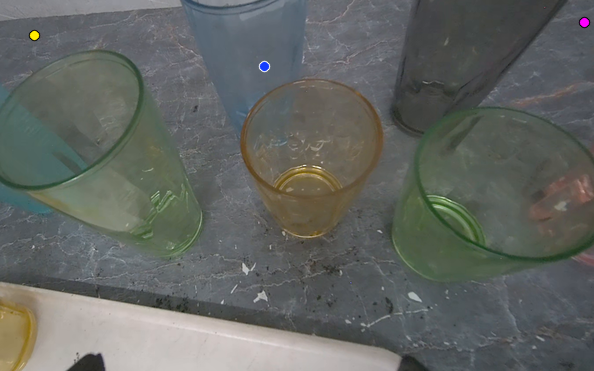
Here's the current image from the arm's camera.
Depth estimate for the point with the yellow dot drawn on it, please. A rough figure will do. about 39cm
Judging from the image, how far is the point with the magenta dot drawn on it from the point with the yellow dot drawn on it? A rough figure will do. about 67cm
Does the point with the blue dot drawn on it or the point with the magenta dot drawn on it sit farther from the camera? the point with the magenta dot drawn on it
